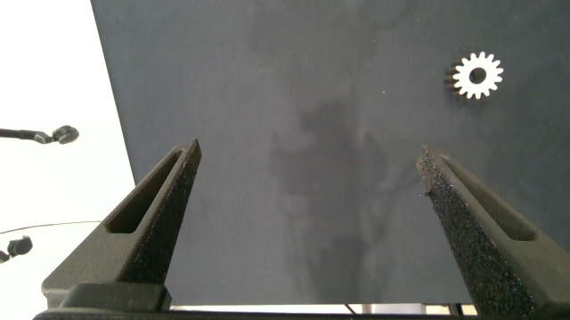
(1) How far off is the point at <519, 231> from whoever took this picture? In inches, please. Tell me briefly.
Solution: Looking through the camera, the point at <519, 231> is about 3.3 in away.
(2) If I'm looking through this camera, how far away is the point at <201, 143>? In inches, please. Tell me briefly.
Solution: From where the picture was taken, the point at <201, 143> is about 13.8 in away.
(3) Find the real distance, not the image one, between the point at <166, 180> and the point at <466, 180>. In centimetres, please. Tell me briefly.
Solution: As the crow flies, the point at <166, 180> to the point at <466, 180> is 10.4 cm.
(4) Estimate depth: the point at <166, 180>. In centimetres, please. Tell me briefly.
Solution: Seen from the camera, the point at <166, 180> lies at a depth of 9.6 cm.
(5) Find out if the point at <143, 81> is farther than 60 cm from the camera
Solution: no
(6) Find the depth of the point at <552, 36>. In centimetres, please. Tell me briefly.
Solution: The point at <552, 36> sits 27.3 cm from the camera.
